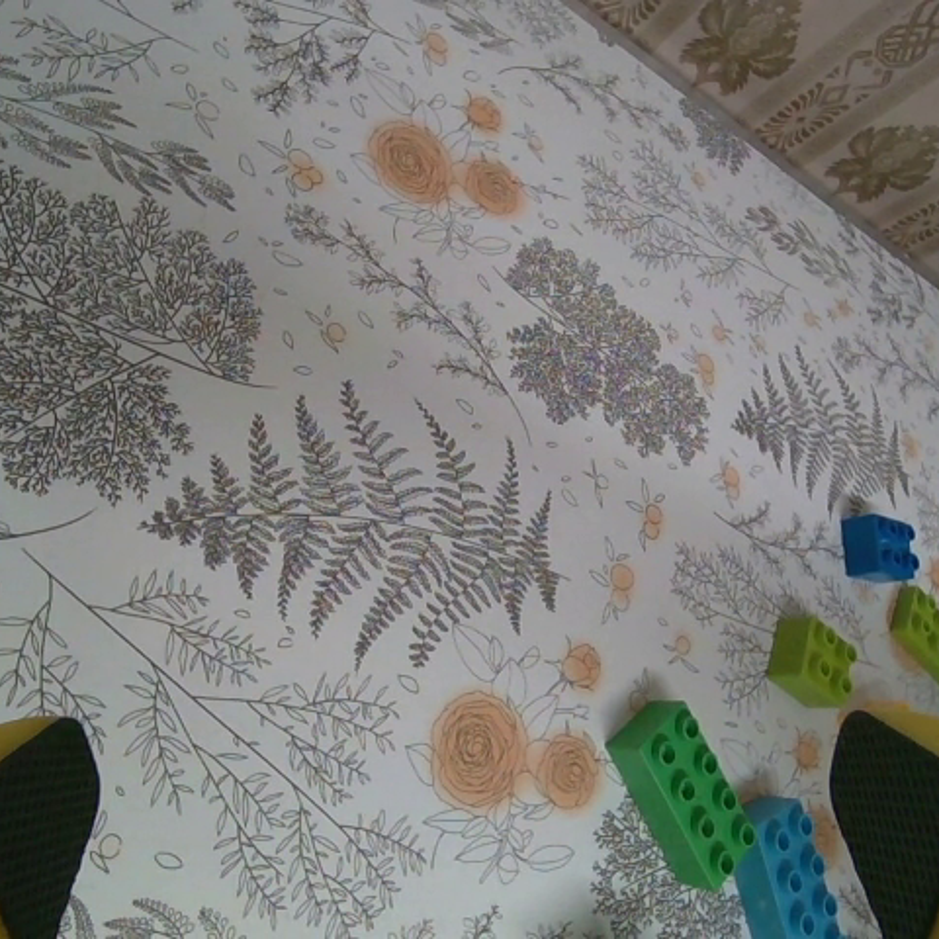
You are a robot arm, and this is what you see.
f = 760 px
Query: The arm nudges the lime-green studded brick at column 924, row 630 directly toward the blue brick at column 781, row 885. In which image direction does the lime-green studded brick at column 924, row 630 move, right or left?
Result: Left
Query: If the blue brick at column 781, row 885 stays put and the lime-green studded brick at column 924, row 630 is nudged so they touch, which way is the lime-green studded brick at column 924, row 630 nudged, right or left, as the camera sees it?
Result: Left
Query: Would lifting the green toy block at column 681, row 793 straight up in the picture leave it on the right side of the image?
Result: Yes
